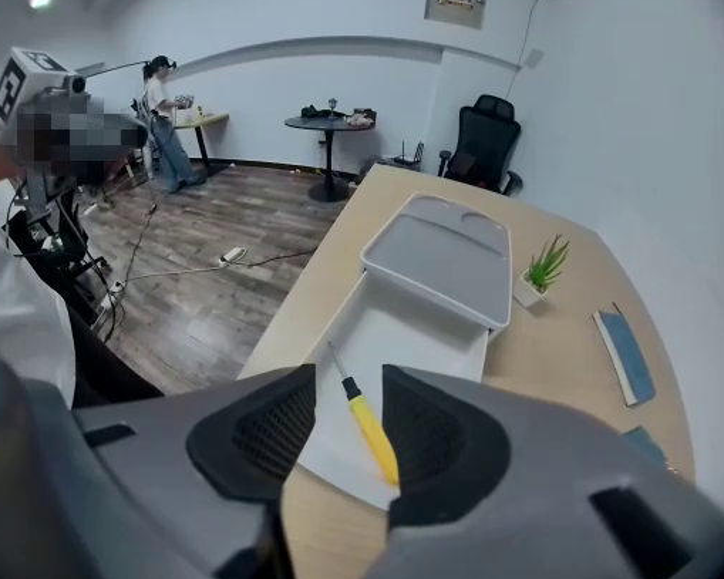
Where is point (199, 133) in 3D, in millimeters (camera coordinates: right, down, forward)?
(-2157, -2034, 1922)

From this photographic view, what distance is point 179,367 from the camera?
857mm

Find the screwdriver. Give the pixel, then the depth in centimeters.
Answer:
(369, 431), 19.5 centimeters

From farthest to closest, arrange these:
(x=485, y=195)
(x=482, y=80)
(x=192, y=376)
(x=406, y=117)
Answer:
1. (x=406, y=117)
2. (x=482, y=80)
3. (x=192, y=376)
4. (x=485, y=195)

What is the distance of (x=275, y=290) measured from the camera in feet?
4.084

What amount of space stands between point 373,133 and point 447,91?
806mm

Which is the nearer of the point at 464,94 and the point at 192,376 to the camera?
the point at 192,376

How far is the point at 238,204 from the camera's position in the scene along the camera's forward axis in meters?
1.795

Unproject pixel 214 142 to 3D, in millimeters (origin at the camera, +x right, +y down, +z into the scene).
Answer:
(-2084, -2023, 2177)

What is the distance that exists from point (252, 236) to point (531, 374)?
5.767 feet

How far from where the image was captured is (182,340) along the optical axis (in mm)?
943

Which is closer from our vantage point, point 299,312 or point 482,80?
point 299,312

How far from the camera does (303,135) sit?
196.5 cm

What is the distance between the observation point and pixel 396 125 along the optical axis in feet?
5.583

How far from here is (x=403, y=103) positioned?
1.525 metres

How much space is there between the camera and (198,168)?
227.2cm

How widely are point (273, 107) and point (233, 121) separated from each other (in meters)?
0.654

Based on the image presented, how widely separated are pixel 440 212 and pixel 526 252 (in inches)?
11.79
